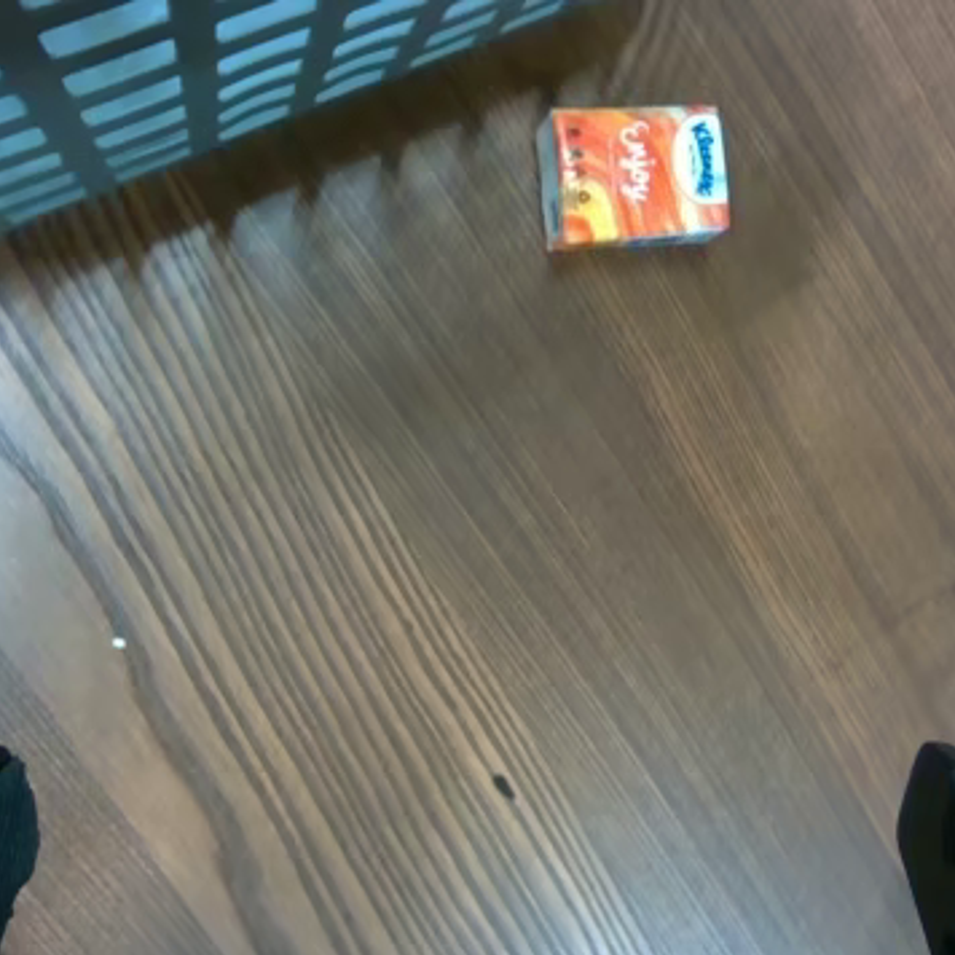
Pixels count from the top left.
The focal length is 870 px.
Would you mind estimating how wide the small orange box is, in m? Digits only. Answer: 0.053
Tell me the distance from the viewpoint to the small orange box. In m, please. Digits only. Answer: 0.344
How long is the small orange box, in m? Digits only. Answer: 0.076
